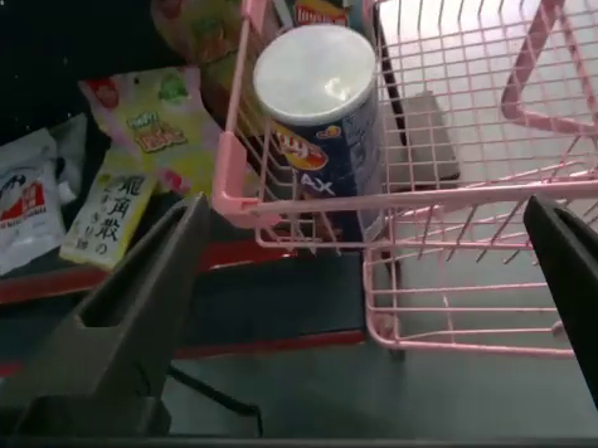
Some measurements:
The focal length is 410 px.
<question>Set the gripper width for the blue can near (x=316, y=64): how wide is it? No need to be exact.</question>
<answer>6cm</answer>
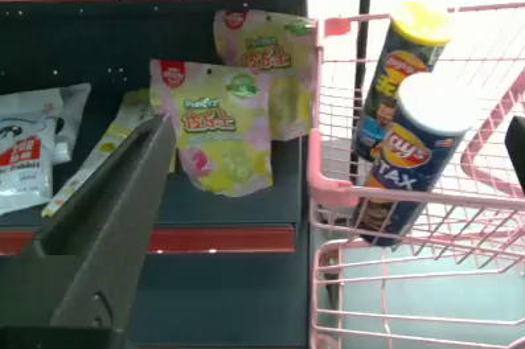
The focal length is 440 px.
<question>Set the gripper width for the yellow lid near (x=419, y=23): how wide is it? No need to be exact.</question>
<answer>6cm</answer>
